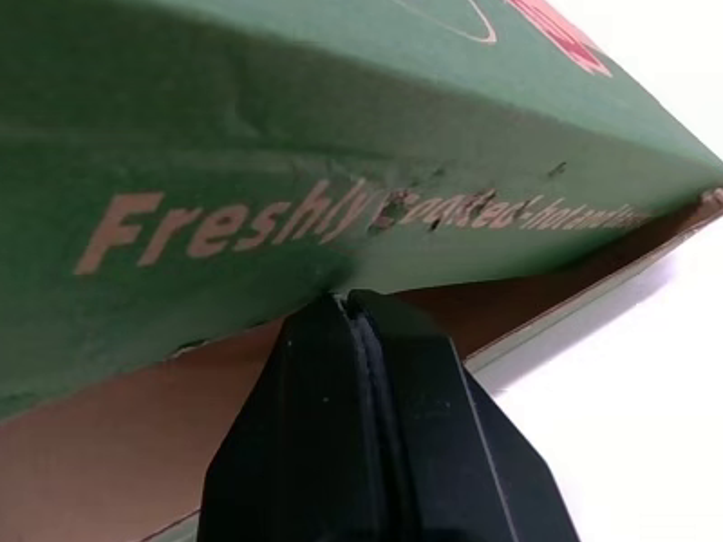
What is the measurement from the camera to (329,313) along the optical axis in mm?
83

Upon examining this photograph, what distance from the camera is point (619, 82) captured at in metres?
0.159

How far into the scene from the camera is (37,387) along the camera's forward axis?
69 mm

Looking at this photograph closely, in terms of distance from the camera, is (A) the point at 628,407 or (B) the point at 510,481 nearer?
(B) the point at 510,481

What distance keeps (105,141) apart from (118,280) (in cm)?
1.7

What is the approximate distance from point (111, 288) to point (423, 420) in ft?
0.103

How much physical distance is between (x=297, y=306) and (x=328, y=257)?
1.2 cm

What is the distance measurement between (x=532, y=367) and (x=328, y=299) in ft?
0.367

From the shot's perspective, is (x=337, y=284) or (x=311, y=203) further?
(x=337, y=284)

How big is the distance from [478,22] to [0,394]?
7.6 centimetres

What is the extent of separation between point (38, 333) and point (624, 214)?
13.5 cm

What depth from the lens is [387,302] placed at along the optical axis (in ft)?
0.285

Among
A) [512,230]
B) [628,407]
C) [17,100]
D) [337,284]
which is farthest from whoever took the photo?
[628,407]

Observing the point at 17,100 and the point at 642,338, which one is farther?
the point at 642,338

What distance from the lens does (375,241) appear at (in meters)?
0.087

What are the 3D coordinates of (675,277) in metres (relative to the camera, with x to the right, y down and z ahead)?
(0.090, 0.002, 0.213)

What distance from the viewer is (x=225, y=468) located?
67mm

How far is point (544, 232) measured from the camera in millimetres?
140

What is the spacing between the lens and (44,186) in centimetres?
4.9

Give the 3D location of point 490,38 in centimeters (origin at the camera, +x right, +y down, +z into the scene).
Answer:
(1.7, -3.1, 9.5)

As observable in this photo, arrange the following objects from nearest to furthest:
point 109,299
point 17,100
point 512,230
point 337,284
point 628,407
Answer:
point 17,100, point 109,299, point 337,284, point 512,230, point 628,407

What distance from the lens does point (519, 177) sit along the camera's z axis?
0.098 meters

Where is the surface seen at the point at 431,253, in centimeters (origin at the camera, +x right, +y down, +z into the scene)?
(1.0, -0.3, 10.5)
